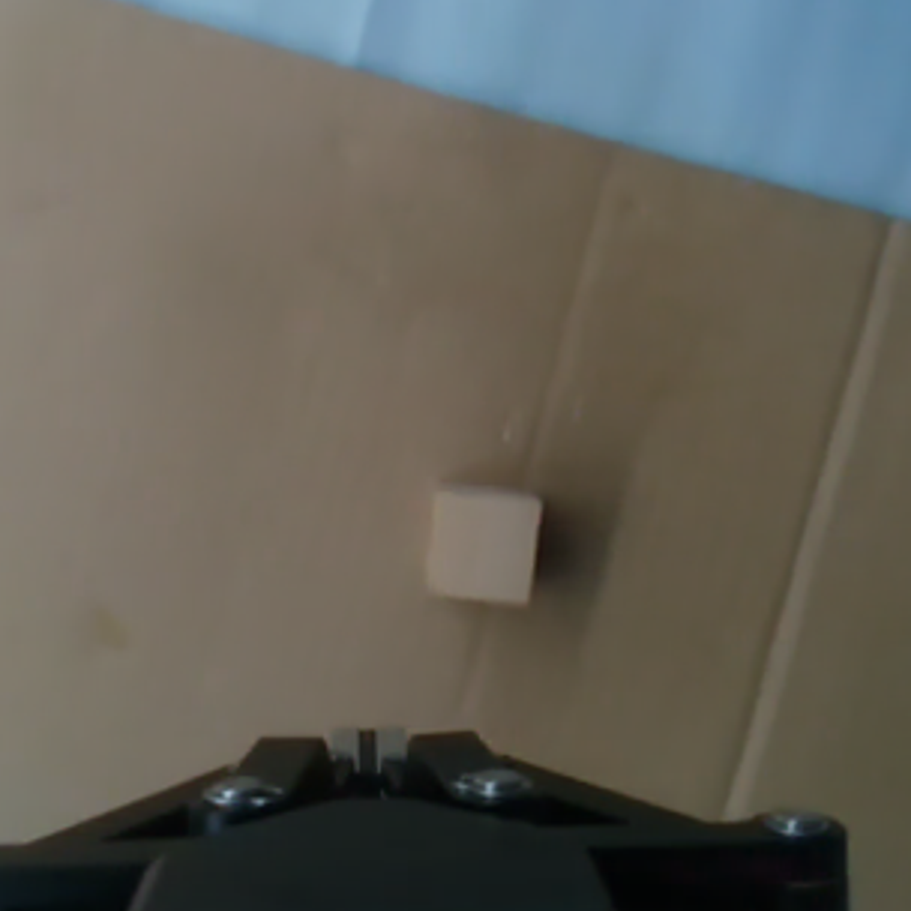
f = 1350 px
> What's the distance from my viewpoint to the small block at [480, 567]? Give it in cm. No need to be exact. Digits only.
39
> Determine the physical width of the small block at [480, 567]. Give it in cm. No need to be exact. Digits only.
3
